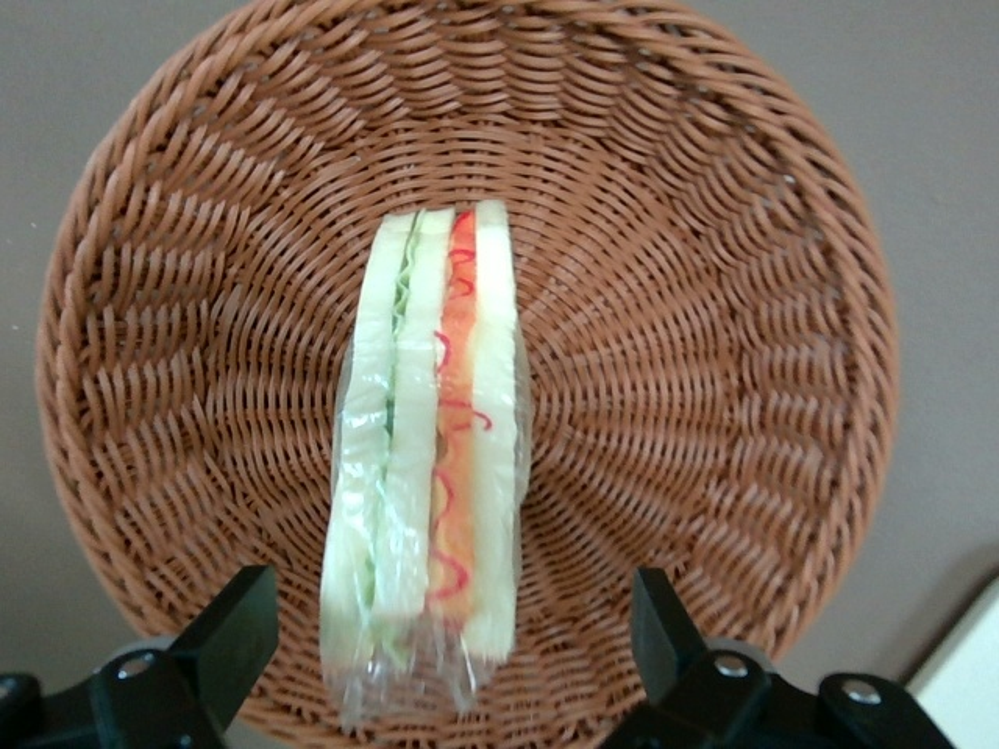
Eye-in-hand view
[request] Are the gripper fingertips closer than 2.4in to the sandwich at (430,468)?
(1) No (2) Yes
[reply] (2) Yes
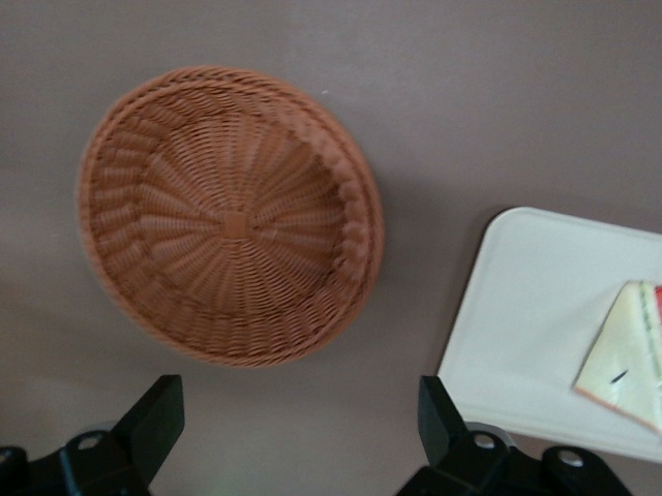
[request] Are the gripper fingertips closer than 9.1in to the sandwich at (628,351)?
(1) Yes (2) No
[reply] (2) No
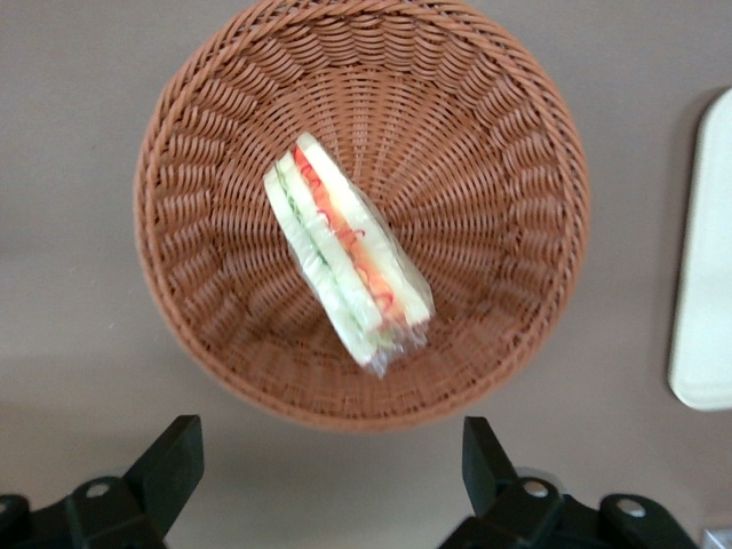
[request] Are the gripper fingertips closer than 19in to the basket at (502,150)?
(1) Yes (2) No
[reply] (1) Yes
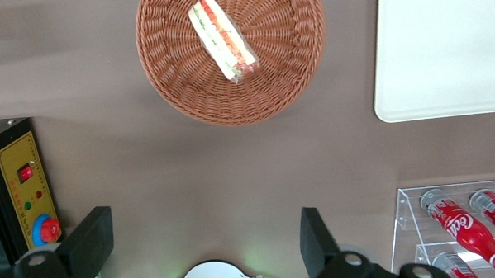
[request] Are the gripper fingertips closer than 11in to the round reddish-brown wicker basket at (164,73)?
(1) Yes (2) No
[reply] (2) No
